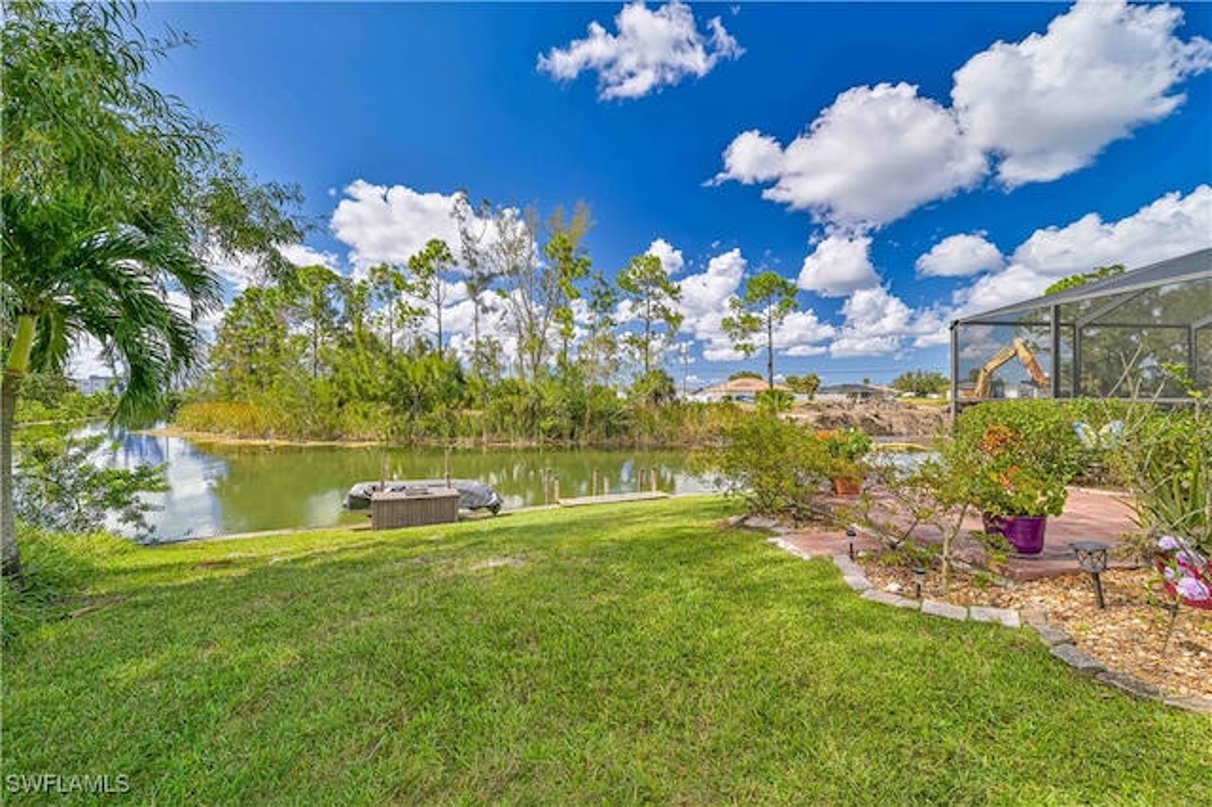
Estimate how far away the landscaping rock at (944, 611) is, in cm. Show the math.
Edge pixels: (921, 605), (968, 615)
Real size: about 25.2 cm
Size in the image = sqrt((968 - 921)^2 + (615 - 605)^2) = 48 px
Focal length: about 470 px
Distance from the camera = focal length * real size / size in the image = 470 * 25.2 / 48 = 246.8 cm
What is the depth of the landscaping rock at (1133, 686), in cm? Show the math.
Edge pixels: (1096, 673), (1163, 699)
Real size: about 27.5 cm
Size in the image = sqrt((1163 - 1096)^2 + (699 - 673)^2) = 72 px
Distance from the camera = focal length * real size / size in the image = 470 * 27.5 / 72 = 179.5 cm
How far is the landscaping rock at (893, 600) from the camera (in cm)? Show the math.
Edge pixels: (862, 592), (919, 607)
Real size: about 33.4 cm
Size in the image = sqrt((919 - 862)^2 + (607 - 592)^2) = 59 px
Distance from the camera = focal length * real size / size in the image = 470 * 33.4 / 59 = 266.1 cm
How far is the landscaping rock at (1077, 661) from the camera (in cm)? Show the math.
Edge pixels: (1055, 645), (1098, 673)
Real size: about 21.4 cm
Size in the image = sqrt((1098 - 1055)^2 + (673 - 645)^2) = 51 px
Distance from the camera = focal length * real size / size in the image = 470 * 21.4 / 51 = 197.2 cm
